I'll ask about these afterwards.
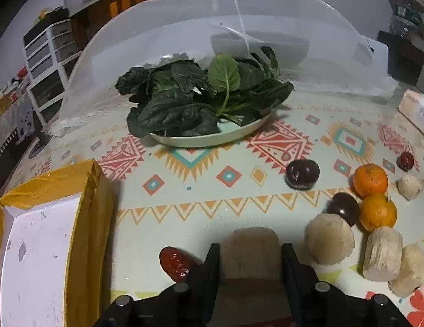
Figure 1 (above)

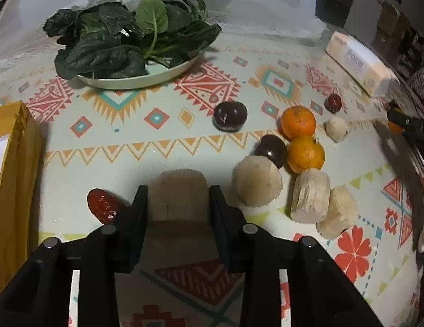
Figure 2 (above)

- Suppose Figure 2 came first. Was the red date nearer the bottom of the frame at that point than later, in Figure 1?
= no
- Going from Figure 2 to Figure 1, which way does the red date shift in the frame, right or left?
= right
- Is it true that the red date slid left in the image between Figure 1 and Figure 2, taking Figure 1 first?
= yes
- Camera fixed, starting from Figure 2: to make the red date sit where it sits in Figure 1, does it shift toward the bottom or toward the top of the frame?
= toward the bottom
